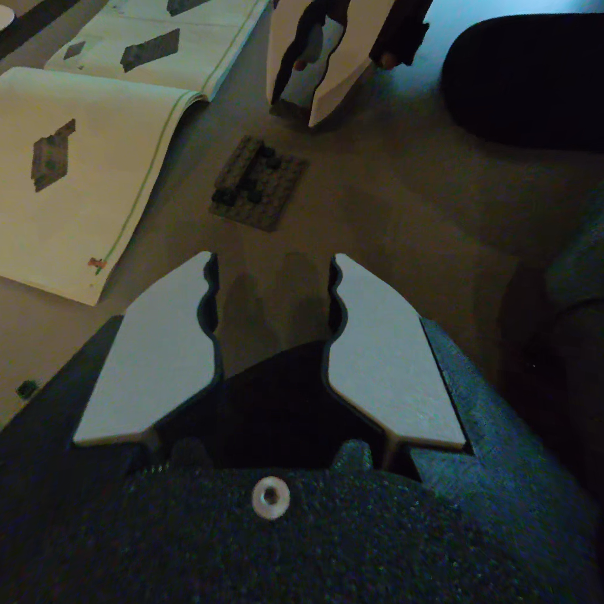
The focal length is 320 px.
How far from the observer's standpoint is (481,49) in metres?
0.239

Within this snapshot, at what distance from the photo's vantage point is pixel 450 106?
0.238 meters

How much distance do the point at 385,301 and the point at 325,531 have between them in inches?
2.59

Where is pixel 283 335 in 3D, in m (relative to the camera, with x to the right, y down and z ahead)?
(-0.012, 0.018, 0.185)

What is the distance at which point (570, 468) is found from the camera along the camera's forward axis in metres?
0.160

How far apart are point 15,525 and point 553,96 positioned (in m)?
0.321

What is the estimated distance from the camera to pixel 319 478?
0.055 metres

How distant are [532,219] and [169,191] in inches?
9.59

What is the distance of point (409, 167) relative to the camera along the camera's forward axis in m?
0.225

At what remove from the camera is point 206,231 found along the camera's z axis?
0.210 m

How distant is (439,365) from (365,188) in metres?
0.168

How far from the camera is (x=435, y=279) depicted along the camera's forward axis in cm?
19.6

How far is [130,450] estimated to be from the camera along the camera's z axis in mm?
59

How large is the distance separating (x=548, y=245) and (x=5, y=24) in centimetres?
55.4

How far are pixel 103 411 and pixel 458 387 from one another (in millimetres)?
77

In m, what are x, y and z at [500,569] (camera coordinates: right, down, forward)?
(0.026, 0.035, 0.048)

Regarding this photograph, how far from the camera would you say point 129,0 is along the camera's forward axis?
30.8cm

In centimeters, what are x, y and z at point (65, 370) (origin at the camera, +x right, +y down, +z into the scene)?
(-5.5, 1.6, 7.1)
